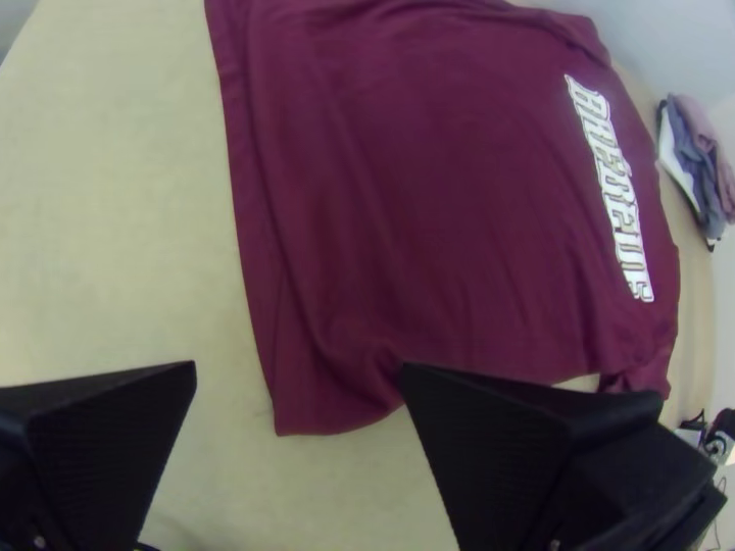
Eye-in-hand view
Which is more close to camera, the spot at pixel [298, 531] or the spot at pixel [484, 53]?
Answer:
Weighing the spot at pixel [298, 531] against the spot at pixel [484, 53] for camera distance, the nearer is the spot at pixel [298, 531].
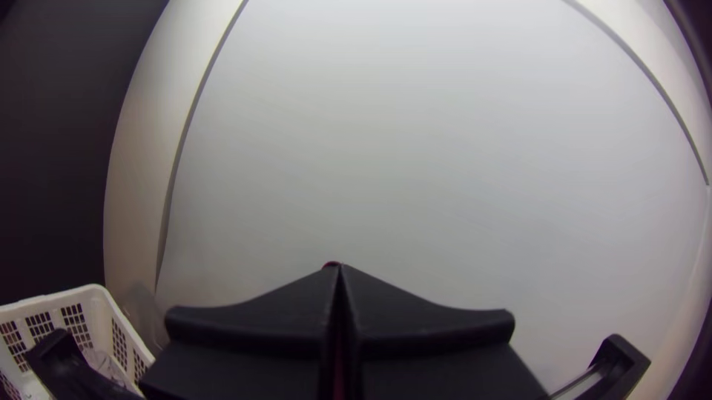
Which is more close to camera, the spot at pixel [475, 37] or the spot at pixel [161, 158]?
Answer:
Weighing the spot at pixel [475, 37] against the spot at pixel [161, 158] for camera distance, the nearer is the spot at pixel [475, 37].
